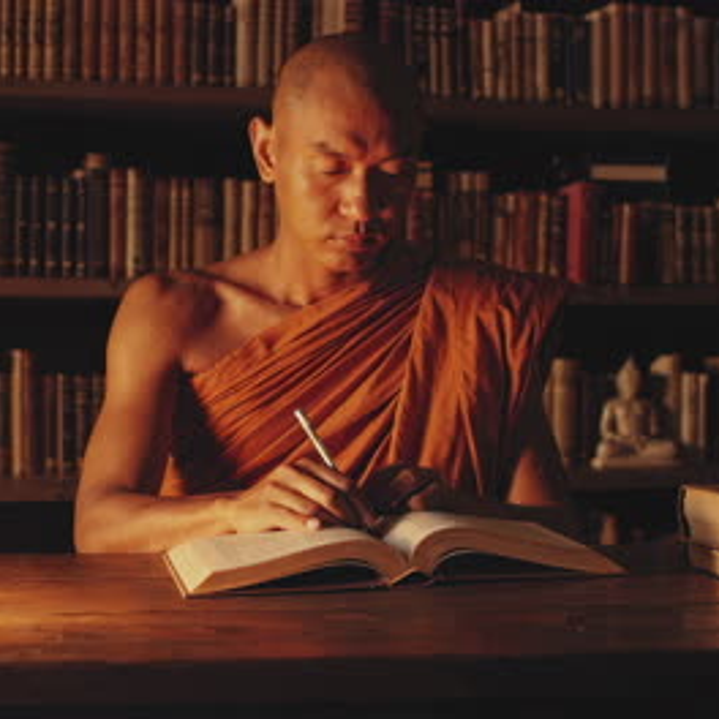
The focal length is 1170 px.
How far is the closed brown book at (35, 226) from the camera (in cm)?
220.9
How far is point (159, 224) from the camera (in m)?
2.250
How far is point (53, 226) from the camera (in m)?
2.215
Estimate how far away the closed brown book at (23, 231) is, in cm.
220.1
